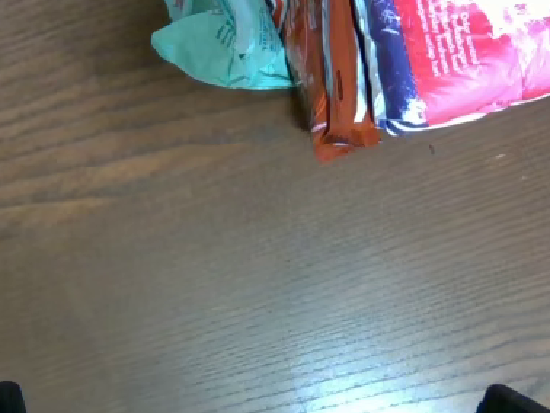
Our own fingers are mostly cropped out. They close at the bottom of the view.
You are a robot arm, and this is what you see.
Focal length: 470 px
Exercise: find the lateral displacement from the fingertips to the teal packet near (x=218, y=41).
1.2 centimeters left
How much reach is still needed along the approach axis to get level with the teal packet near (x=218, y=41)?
17.3 centimeters
